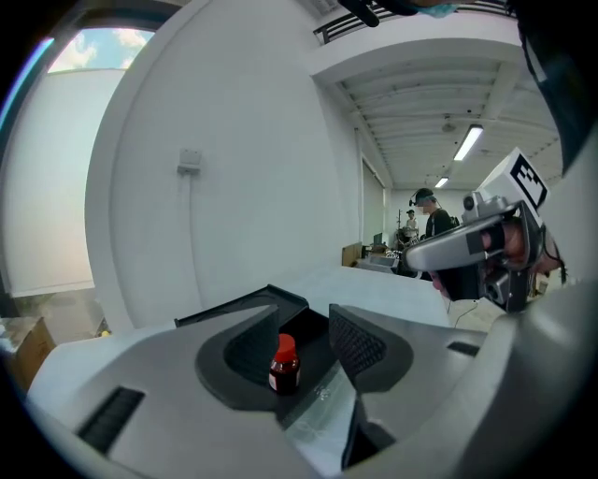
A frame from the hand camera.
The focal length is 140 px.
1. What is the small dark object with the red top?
It is a small bottle with a red cap.
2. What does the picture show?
A fisheye view of a gripper over a white table with a small bottle and a black tray, in a white-walled room with people in the background.
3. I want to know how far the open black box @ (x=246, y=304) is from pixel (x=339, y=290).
34.0 cm.
